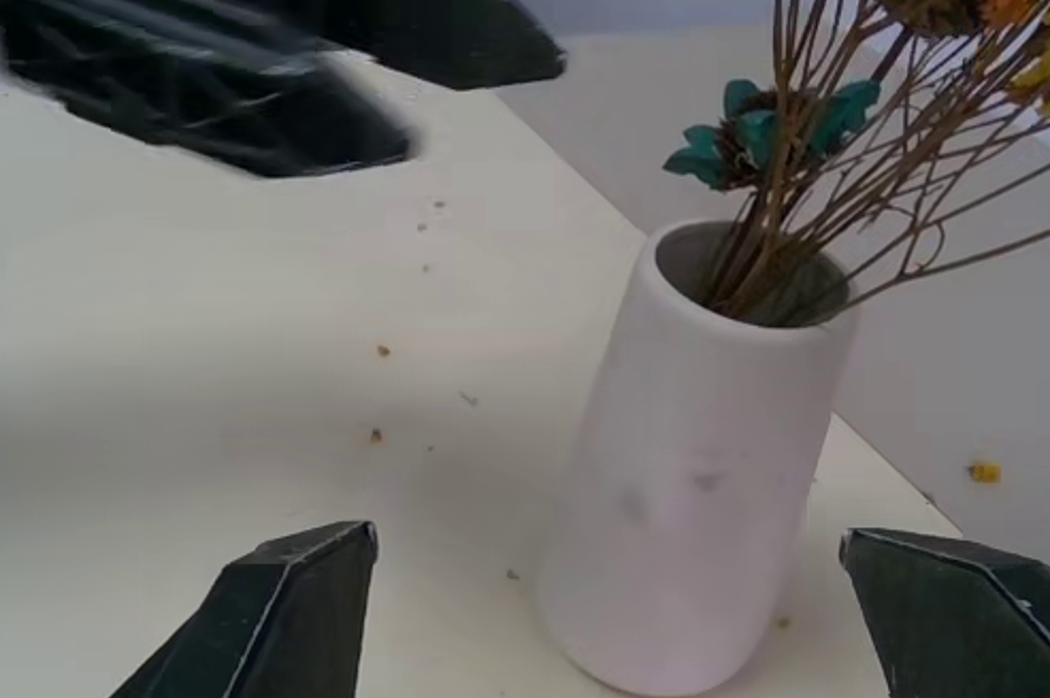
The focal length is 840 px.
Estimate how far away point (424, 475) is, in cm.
33.1
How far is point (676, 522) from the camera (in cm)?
22.5
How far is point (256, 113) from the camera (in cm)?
12.1
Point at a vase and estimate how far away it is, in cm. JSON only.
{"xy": [661, 575], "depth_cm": 23.7}
